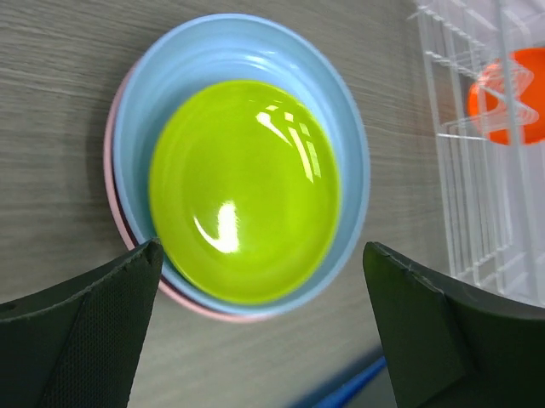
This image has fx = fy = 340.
**Would translating the lime green plate near (244, 193) in the image's +x direction increase its horizontal distance from the gripper? (yes/no)**
No

**Relative to the lime green plate near (244, 193), how far left/right, up/down and forward/back is the pink plate near (169, 291), using the camera's directions?**
Left 37 millimetres, down 56 millimetres and back 58 millimetres

**Is the gap between the gripper fingertips and the light blue plate near (215, 48) at most 70 millimetres, measured in a straight line? (yes/no)**
No

